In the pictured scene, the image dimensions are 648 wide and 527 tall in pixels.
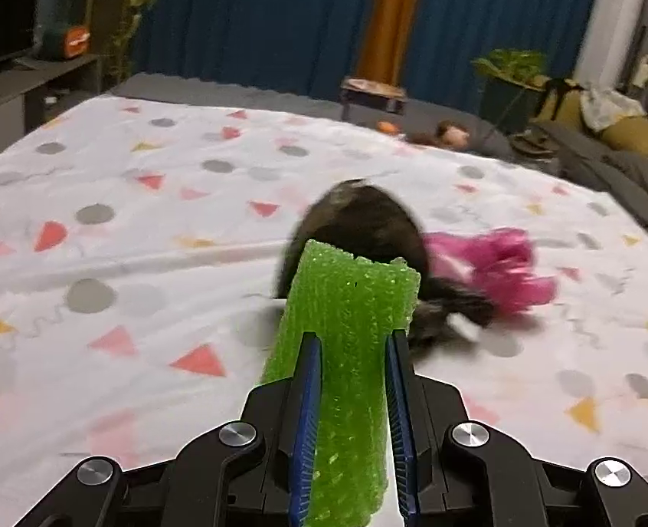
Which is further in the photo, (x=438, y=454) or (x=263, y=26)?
(x=263, y=26)

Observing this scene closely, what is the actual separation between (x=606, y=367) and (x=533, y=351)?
0.062 m

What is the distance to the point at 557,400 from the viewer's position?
251 millimetres

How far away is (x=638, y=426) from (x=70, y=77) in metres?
2.191

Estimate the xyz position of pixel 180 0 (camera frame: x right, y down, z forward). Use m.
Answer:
(-1.026, -1.789, 2.755)

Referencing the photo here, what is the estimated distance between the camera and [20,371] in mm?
196

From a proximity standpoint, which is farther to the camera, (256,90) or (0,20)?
(256,90)

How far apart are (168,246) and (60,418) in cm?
15.4

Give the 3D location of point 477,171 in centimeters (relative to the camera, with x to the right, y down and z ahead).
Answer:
(19.2, -11.4, 55.6)

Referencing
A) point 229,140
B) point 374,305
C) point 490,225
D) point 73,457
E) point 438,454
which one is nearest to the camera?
point 438,454

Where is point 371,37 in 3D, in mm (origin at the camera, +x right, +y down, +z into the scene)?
(314, -1539, 2929)

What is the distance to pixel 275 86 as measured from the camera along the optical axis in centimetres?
311.4

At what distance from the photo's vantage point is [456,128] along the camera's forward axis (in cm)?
138.0

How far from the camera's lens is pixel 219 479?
66 millimetres

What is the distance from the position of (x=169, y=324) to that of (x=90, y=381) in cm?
6.0

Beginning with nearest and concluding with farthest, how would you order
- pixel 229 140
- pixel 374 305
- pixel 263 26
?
pixel 374 305, pixel 229 140, pixel 263 26

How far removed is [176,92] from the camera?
2.763 m

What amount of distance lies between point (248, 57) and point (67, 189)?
2997mm

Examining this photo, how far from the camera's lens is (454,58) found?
2.988 metres

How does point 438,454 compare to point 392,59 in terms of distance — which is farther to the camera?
point 392,59

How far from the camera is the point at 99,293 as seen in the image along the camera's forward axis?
25.8 centimetres

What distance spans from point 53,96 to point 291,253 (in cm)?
189.9

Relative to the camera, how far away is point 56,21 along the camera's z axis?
1.762 meters
